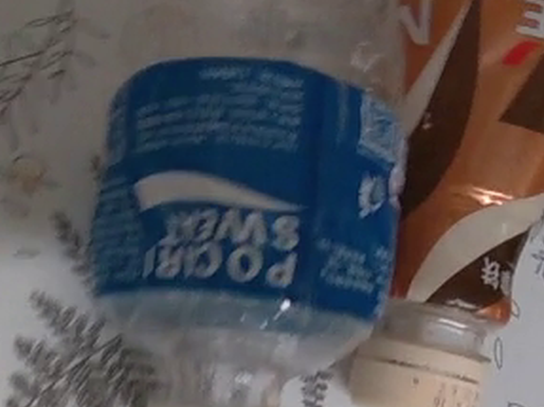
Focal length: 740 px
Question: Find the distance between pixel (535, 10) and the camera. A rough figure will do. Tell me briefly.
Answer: The camera is 18 cm from pixel (535, 10).

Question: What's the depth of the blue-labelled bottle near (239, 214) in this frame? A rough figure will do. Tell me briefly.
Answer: Around 14 cm.

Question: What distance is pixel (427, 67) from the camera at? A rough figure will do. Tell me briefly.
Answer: Maybe 19 cm.

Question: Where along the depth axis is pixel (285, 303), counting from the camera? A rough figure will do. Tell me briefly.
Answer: Somewhere near 14 cm.

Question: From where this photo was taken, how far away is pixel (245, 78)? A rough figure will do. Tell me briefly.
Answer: 14 cm.

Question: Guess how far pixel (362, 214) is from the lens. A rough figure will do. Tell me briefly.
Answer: About 15 cm from the camera.

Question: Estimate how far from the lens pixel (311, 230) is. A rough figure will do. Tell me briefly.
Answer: Pixel (311, 230) sits about 14 cm away.

